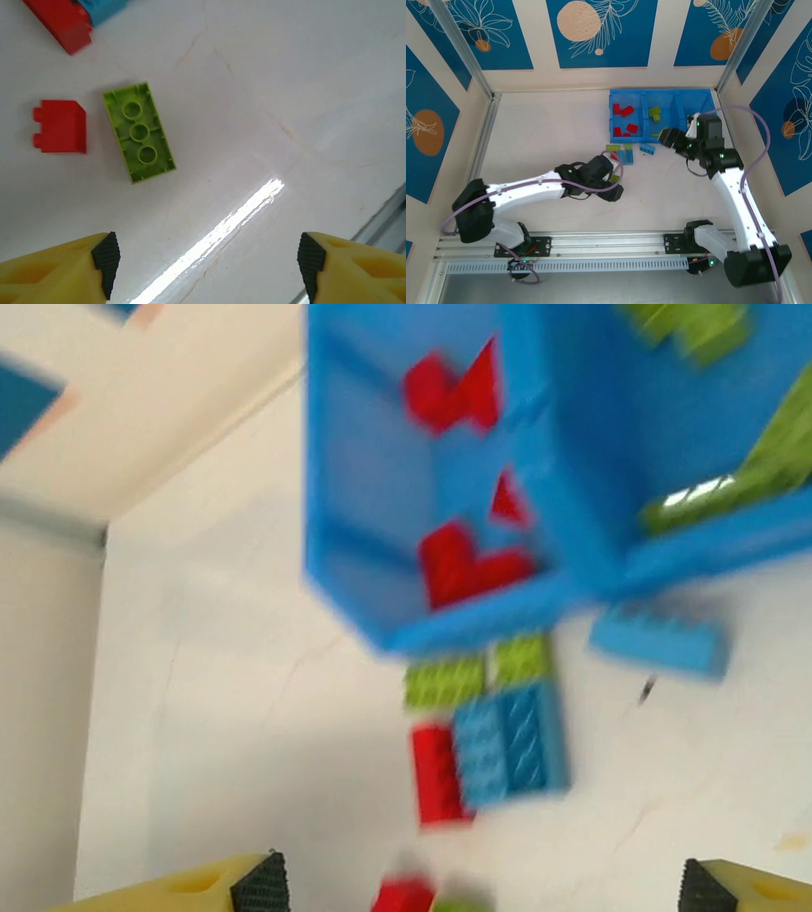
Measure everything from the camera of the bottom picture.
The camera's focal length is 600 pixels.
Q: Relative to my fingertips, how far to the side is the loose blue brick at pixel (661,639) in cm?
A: Just about 8.7 centimeters right.
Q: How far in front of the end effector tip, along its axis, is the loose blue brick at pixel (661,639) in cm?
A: Roughly 20.0 centimeters ahead of the tips.
